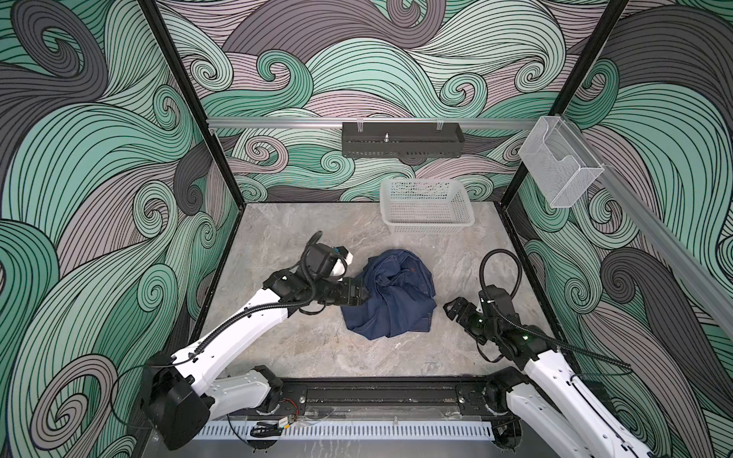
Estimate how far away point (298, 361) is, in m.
0.82
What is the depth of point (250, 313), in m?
0.48
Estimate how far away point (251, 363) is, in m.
0.80
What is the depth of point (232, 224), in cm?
122.4
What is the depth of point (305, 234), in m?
1.14
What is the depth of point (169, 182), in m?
0.83
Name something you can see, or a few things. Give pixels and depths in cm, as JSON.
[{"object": "white perforated plastic basket", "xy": [409, 205], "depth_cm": 123.9}]
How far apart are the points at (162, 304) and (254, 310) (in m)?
0.50
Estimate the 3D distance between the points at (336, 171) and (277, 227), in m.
0.34
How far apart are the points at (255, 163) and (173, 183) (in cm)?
35.3
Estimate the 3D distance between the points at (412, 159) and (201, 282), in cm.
92.3
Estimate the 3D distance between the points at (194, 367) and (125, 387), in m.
0.44
